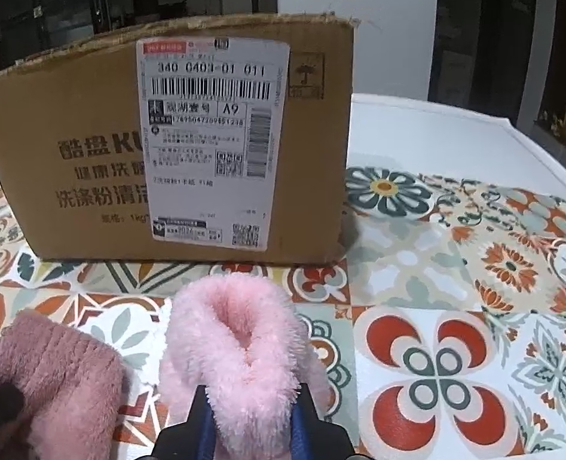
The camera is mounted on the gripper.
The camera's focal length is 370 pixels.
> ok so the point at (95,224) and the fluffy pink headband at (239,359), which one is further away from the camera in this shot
The point at (95,224)
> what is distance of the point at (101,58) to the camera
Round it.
About 16 centimeters
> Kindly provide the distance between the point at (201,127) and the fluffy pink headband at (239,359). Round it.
About 12 centimeters
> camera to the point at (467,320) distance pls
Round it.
About 21 centimeters
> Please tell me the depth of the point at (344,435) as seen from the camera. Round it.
About 8 centimeters
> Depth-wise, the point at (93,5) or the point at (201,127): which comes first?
The point at (201,127)
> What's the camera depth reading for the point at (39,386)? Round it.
About 13 centimeters
